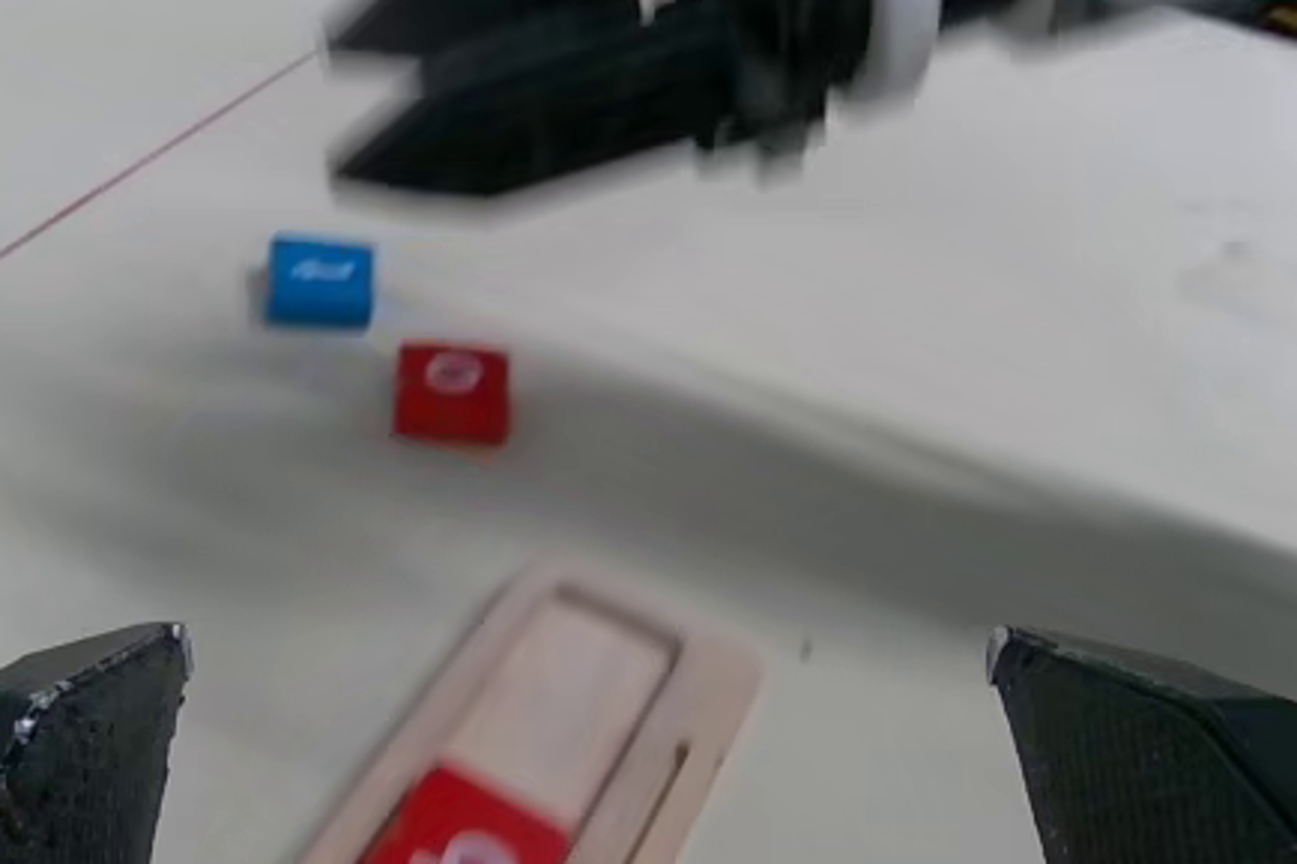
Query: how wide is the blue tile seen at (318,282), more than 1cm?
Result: yes
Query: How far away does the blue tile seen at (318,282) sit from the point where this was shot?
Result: 0.327m
